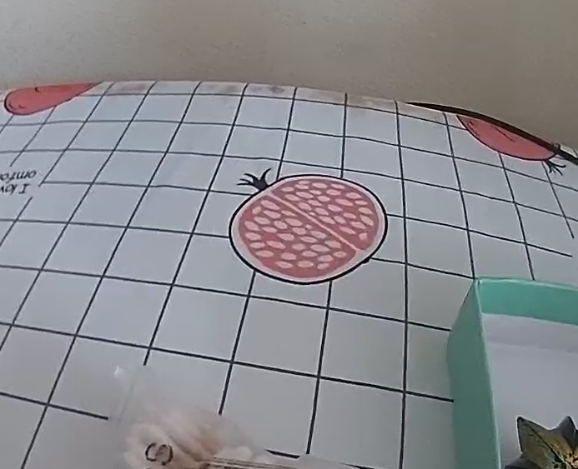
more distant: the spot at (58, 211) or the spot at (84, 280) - the spot at (58, 211)
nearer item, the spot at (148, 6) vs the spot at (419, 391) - the spot at (419, 391)
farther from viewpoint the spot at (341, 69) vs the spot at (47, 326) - the spot at (341, 69)
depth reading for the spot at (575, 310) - 16.5 cm
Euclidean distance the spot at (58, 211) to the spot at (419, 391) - 17.3 cm
